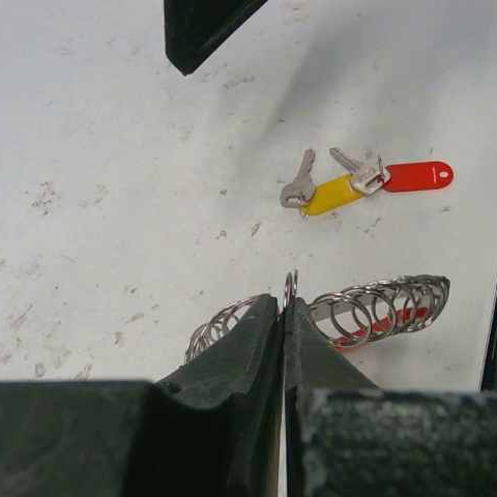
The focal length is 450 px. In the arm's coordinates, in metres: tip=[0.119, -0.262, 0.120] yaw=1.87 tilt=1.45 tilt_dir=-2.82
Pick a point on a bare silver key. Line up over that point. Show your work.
Bare silver key: at (296, 194)
Spot straight below the gripper: (330, 393)
Gap right in the image ≈ -0.019 m
Gap up in the image ≈ 0.136 m
Image right, in the arm's axes = (cos(yaw), sin(yaw)) = (cos(1.87), sin(1.87)) = (-0.295, 0.956)
Image up, in the arm's axes = (-sin(yaw), cos(yaw)) = (-0.956, -0.295)
Move = gap right * image right + gap up * image up = -0.019 * (-0.295, 0.956) + 0.136 * (-0.956, -0.295) = (-0.124, -0.058) m
New position = tip + move = (0.119, -0.262) + (-0.124, -0.058) = (-0.005, -0.320) m
Distance to move = sqrt((-0.124)^2 + (-0.058)^2) = 0.137 m
Lined up before the move (within 0.02 m)? 0.137 >= 0.02, so no
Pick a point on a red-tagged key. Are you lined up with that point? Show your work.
Red-tagged key: at (415, 176)
Spot straight below the gripper: (330, 393)
Gap right in the image ≈ 0.063 m
Gap up in the image ≈ 0.139 m
Image right, in the arm's axes = (cos(yaw), sin(yaw)) = (cos(1.87), sin(1.87)) = (-0.295, 0.956)
Image up, in the arm's axes = (-sin(yaw), cos(yaw)) = (-0.956, -0.295)
Move = gap right * image right + gap up * image up = 0.063 * (-0.295, 0.956) + 0.139 * (-0.956, -0.295) = (-0.151, 0.019) m
New position = tip + move = (0.119, -0.262) + (-0.151, 0.019) = (-0.032, -0.243) m
Distance to move = sqrt((-0.151)^2 + 0.019^2) = 0.152 m
Lined up (within 0.02 m)? 0.152 >= 0.02, so no
